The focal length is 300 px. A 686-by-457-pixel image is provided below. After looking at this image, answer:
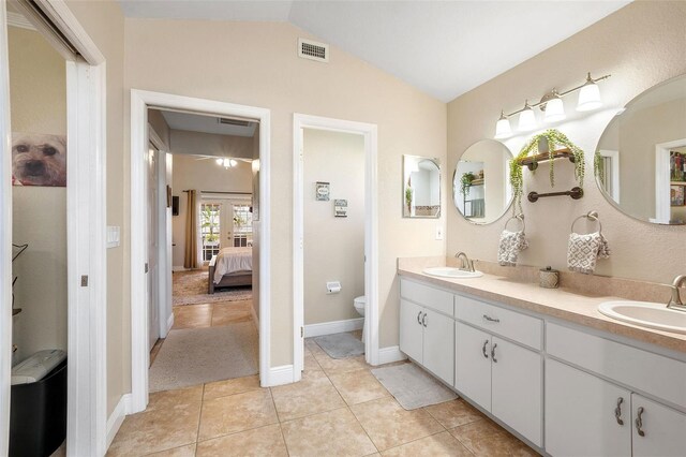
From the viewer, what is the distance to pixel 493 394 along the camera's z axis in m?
1.81

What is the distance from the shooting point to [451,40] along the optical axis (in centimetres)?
216

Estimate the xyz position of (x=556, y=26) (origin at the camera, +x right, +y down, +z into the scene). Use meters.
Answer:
(1.33, -1.26, 1.88)

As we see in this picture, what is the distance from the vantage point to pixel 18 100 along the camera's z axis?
178cm

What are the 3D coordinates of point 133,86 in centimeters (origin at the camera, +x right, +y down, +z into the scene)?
(-140, -95, 201)

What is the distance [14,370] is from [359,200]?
3035mm

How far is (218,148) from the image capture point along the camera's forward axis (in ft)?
14.2

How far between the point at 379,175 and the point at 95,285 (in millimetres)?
2106

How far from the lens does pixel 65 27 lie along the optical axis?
1312 mm

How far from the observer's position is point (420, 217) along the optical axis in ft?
9.31

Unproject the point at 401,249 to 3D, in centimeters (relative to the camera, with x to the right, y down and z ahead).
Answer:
(54, 19, 277)

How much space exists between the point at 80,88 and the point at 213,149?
2805mm

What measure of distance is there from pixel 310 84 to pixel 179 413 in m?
2.58

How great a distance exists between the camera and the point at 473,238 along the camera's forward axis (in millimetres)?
2660

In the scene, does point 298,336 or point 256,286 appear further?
point 256,286

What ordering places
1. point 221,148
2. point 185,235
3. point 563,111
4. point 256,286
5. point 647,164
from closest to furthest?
point 647,164 → point 563,111 → point 256,286 → point 221,148 → point 185,235

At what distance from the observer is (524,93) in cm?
222

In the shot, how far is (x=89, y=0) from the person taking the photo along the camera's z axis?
150 centimetres

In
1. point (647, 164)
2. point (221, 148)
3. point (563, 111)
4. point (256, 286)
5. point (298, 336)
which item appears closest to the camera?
point (647, 164)

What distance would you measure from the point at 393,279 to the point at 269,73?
2.00 metres

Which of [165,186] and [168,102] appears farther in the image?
[165,186]

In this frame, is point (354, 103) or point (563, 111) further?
point (354, 103)

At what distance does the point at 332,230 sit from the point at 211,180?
6000 mm
